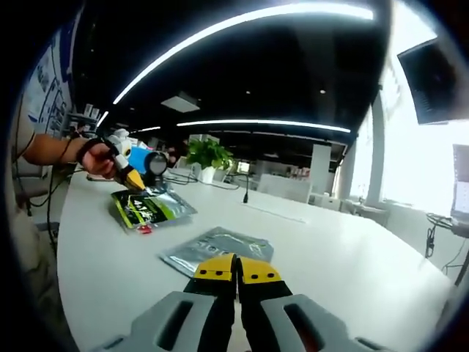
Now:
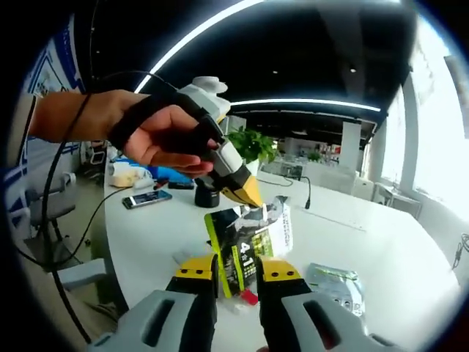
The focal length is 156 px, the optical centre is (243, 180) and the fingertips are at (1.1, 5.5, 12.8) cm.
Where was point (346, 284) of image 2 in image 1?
[250, 246]
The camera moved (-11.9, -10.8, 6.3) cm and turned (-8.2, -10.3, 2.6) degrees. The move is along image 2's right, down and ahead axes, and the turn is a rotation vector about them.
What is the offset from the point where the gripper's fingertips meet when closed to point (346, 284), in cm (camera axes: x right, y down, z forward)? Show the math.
In image 1: (250, 246)
Lens distortion: too large to triangulate
Depth by eye ~ 17.5 cm
Right of the camera ~ 17.7 cm
Down from the camera ~ 17.7 cm
From the fingertips = (right, down, depth) - fingertips = (17.7, 17.7, 17.5) - (1.1, 5.5, 12.8) = (16.6, 12.2, 4.7) cm
Between the fingers? no
